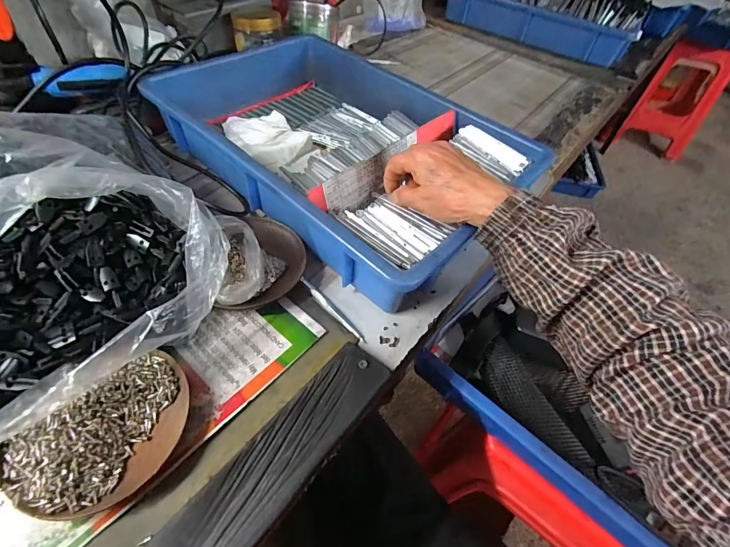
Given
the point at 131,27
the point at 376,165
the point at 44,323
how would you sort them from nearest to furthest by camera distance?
1. the point at 44,323
2. the point at 376,165
3. the point at 131,27

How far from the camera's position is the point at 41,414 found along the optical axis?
0.25m

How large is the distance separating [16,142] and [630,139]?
7.386ft

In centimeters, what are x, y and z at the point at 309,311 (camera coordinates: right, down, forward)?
(-5.3, 3.6, 35.3)

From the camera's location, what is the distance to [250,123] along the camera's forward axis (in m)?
0.51

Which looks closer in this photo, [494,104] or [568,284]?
[568,284]

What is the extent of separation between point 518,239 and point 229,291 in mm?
241

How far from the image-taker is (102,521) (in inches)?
9.28

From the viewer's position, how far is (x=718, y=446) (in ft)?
0.68

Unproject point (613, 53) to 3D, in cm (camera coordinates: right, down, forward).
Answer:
(54.2, -48.0, 80.8)

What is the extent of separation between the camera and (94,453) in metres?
0.25

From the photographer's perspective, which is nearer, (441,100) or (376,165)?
(376,165)

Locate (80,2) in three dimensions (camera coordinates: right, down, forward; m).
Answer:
(-0.353, -0.337, 0.461)

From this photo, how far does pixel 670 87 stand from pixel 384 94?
6.982 feet

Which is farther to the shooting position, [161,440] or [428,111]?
[428,111]

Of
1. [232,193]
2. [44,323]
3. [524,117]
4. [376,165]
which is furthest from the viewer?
[524,117]

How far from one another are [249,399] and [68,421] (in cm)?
11.5

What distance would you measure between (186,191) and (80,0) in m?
0.39

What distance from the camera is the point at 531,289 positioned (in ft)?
0.95

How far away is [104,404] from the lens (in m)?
0.26

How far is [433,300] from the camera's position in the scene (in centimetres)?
37.8

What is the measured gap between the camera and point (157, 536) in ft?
0.76

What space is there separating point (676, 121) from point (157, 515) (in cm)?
262.2
